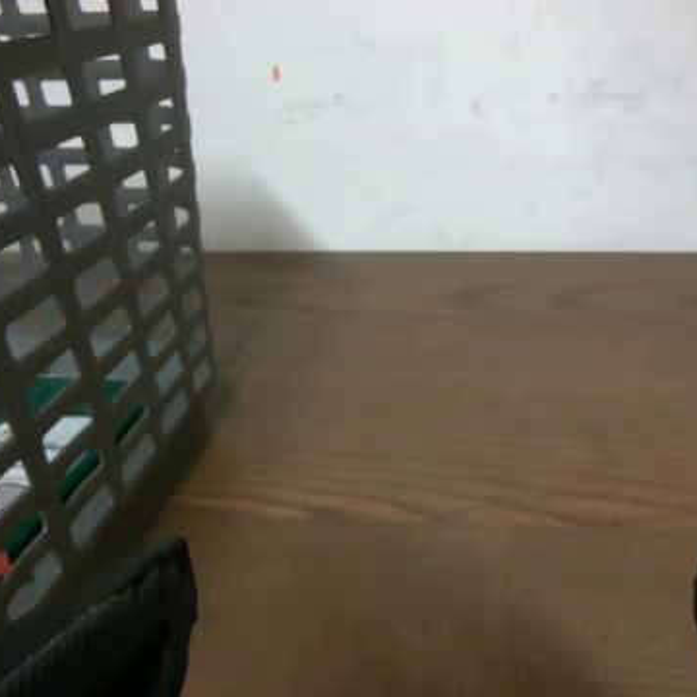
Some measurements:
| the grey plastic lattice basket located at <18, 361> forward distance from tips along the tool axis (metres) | 0.112 |
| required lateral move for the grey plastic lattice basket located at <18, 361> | left |
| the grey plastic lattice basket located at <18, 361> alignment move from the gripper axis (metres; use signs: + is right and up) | [-0.140, -0.022] |
